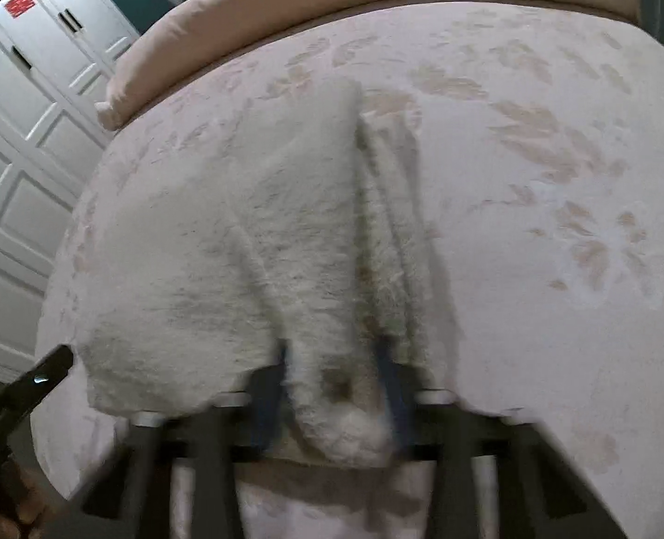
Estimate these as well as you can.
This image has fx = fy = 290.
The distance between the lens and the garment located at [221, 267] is 0.112 meters.
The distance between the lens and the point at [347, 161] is 0.109 meters.
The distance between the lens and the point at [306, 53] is 0.312 meters.
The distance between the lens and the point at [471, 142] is 0.168 meters.
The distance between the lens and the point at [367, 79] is 0.237 meters.
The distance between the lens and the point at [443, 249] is 0.147 meters.
